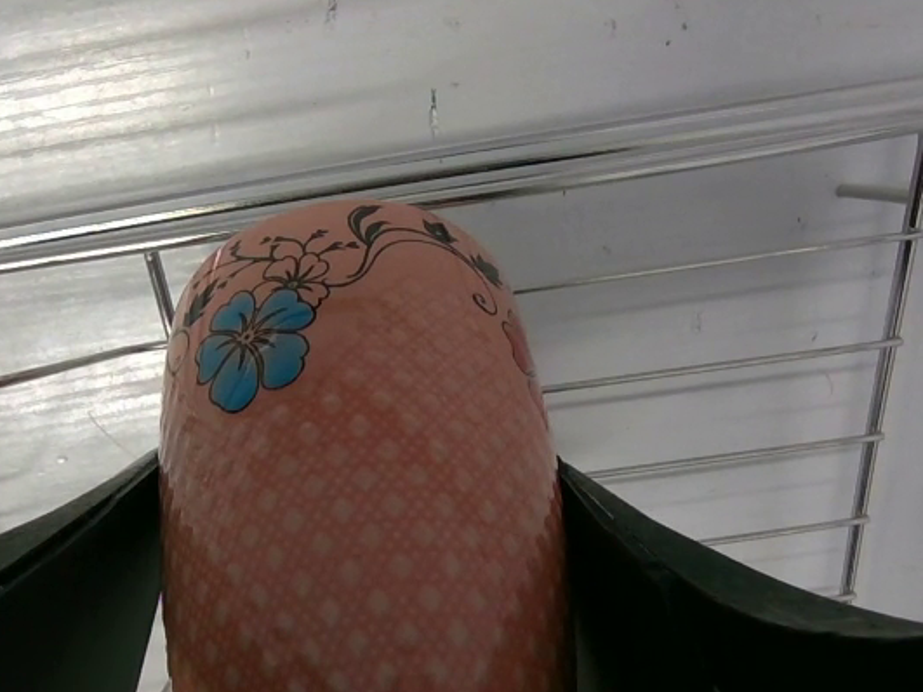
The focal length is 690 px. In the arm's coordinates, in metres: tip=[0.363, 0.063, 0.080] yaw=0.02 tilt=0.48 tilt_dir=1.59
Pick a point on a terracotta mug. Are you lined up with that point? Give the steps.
Terracotta mug: pixel (369, 630)
Going straight down, the gripper lands at: (356, 475)
Gap right in the image ≈ 0.005 m
Gap up in the image ≈ 0.015 m (measured in the arm's xy plane; from this camera angle, the point appears below the landing spot)
Image right, in the arm's axes = (cos(yaw), sin(yaw)) = (cos(0.02), sin(0.02)) = (1.000, 0.020)
Image up, in the arm's axes = (-sin(yaw), cos(yaw)) = (-0.020, 1.000)
Move = gap right × image right + gap up × image up = 0.005 × (1.000, 0.020) + 0.015 × (-0.020, 1.000) = (0.005, 0.015) m
Goal = tip + move = (0.363, 0.063) + (0.005, 0.015) = (0.368, 0.078) m
Length of the move = √(0.005² + 0.015²) = 0.016 m
Lined up (within 0.02 m)? 0.016 < 0.02, so yes
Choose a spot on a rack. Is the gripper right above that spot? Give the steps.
Rack: pixel (550, 160)
Going straight down, the gripper lands at: (356, 475)
Gap right in the image ≈ 0.052 m
Gap up in the image ≈ 0.060 m
Image right, in the arm's axes = (cos(yaw), sin(yaw)) = (cos(0.02), sin(0.02)) = (1.000, 0.020)
Image up, in the arm's axes = (-sin(yaw), cos(yaw)) = (-0.020, 1.000)
Move = gap right × image right + gap up × image up = 0.052 × (1.000, 0.020) + 0.060 × (-0.020, 1.000) = (0.051, 0.061) m
Goal = tip + move = (0.363, 0.063) + (0.051, 0.061) = (0.414, 0.124) m
Length of the move = √(0.051² + 0.061²) = 0.080 m
Lined up (within 0.02 m)? 0.080 ≥ 0.02, so no
